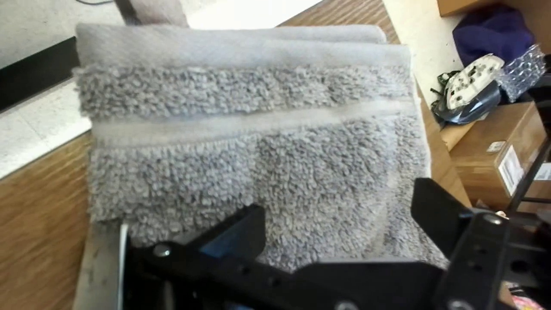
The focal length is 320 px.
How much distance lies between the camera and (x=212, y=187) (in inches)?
4.92

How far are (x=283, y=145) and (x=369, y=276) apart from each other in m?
0.069

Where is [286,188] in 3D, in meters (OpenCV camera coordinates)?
(0.005, 0.014, 0.140)

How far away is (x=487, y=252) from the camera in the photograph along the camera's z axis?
0.086 m

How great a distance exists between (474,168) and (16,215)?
1247mm

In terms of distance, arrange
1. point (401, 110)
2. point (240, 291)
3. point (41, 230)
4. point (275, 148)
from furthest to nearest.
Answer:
point (401, 110), point (275, 148), point (41, 230), point (240, 291)

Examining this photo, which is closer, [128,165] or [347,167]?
[128,165]

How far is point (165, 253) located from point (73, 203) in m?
0.040

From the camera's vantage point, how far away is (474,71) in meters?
1.152

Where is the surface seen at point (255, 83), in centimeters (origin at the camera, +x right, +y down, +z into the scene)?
(-0.9, -3.1, 13.5)

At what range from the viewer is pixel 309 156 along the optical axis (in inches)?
5.65

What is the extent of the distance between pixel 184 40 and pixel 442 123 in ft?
4.371

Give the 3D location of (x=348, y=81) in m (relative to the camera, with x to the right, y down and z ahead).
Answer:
(0.036, -0.036, 0.154)

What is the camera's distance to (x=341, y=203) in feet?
0.499

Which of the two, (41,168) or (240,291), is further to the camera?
(41,168)

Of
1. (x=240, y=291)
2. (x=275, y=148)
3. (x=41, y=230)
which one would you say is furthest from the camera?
(x=275, y=148)

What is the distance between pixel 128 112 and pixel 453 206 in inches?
5.02

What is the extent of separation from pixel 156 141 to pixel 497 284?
112 millimetres

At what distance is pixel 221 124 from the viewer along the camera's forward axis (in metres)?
0.129

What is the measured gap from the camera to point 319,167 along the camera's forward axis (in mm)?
146

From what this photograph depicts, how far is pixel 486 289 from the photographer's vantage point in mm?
74

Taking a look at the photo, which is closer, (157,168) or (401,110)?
(157,168)

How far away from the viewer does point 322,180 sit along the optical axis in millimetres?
146
